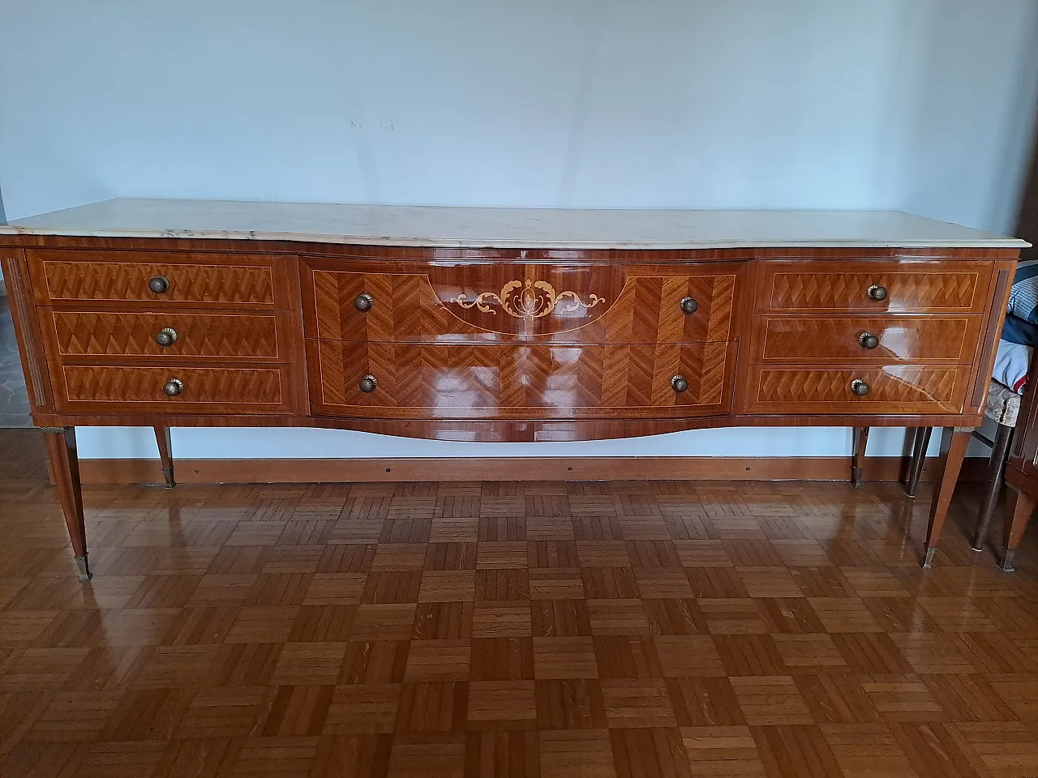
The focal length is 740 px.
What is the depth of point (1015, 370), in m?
2.039
